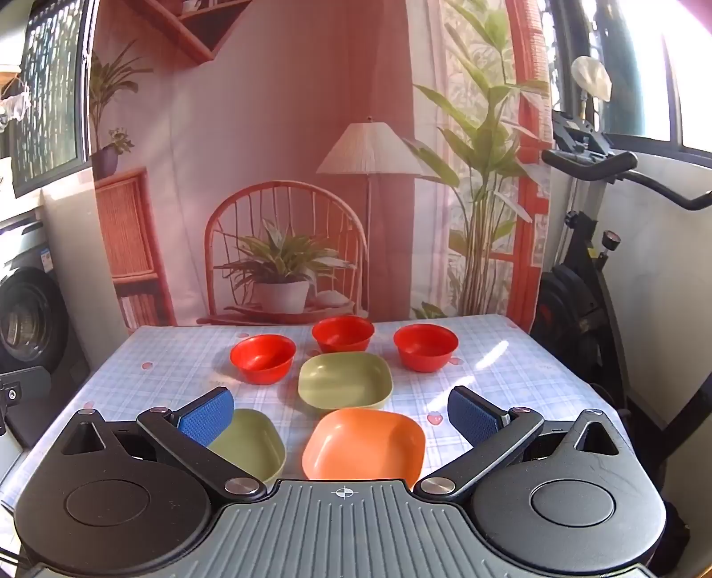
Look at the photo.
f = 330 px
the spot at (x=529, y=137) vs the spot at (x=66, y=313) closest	the spot at (x=529, y=137)
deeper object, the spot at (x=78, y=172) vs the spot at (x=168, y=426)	the spot at (x=78, y=172)
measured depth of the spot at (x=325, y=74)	24.7 inches
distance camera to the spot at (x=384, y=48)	23.5 inches
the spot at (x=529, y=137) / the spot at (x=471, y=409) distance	34.7 inches
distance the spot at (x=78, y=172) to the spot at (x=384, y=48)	52.6 inches
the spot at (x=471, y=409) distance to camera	4.1 inches
